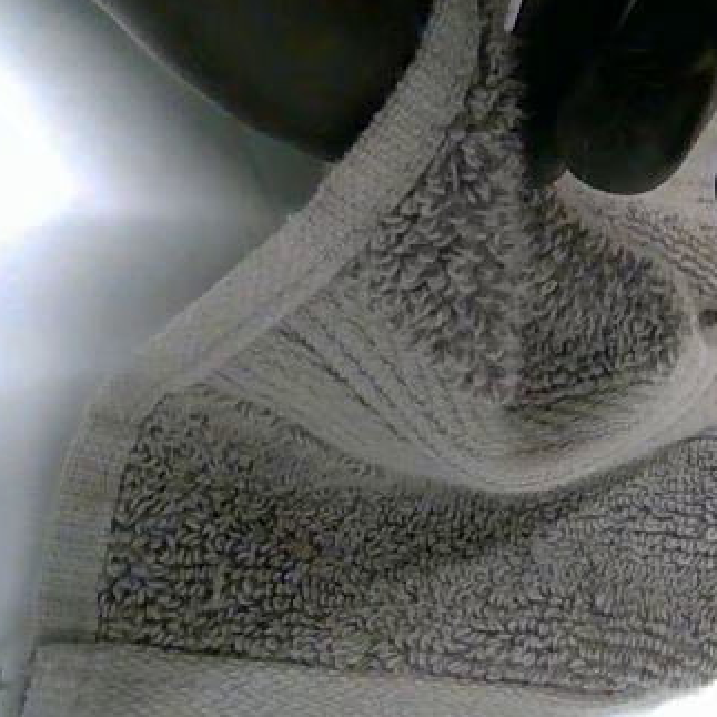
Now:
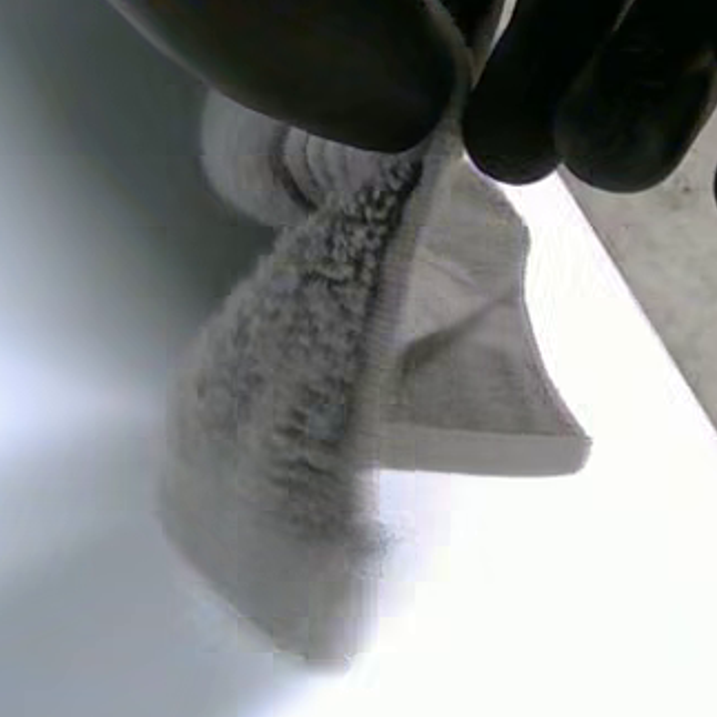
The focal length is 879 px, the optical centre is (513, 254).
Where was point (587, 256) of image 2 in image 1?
out of view
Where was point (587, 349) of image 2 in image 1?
out of view
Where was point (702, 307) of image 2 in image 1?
out of view
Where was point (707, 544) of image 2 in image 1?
out of view
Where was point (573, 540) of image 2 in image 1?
out of view
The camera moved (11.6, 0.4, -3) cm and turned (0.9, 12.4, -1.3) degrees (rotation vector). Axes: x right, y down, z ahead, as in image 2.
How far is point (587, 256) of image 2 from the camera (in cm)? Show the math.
In image 1: out of view, so can't triangulate
Depth ~ 64.2 cm
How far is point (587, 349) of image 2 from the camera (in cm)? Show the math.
In image 1: out of view, so can't triangulate
Depth ~ 55.5 cm
